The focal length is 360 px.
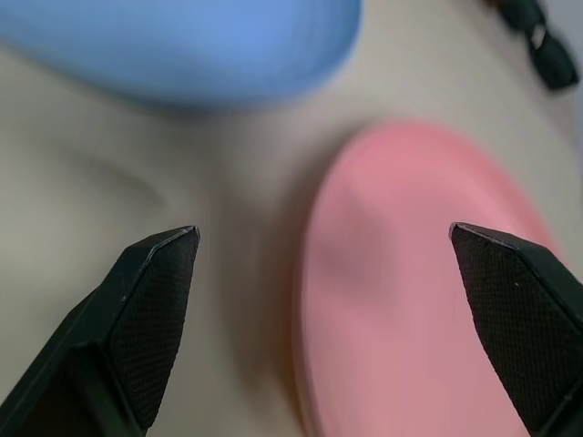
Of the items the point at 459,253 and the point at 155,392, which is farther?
the point at 459,253

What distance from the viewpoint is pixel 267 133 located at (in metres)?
0.150

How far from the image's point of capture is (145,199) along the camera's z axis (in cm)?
11.4

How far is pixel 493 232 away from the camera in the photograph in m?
0.087

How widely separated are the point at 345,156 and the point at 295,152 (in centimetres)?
2.1

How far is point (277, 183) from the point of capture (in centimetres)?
14.3

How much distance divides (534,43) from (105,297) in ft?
1.722

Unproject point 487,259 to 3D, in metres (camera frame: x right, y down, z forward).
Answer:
(0.046, 0.010, 0.084)

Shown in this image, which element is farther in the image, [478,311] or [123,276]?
[478,311]

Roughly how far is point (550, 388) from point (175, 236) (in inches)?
3.17

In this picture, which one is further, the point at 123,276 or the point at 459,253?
the point at 459,253

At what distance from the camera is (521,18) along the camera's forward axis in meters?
0.408

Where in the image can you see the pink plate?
(410, 300)

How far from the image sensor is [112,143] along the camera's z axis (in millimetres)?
114

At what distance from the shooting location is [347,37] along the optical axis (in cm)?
18.7

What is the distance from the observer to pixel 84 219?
0.103 m

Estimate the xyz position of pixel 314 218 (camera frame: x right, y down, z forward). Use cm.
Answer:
(0.9, 0.1, 12.9)

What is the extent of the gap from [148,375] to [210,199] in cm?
6.9
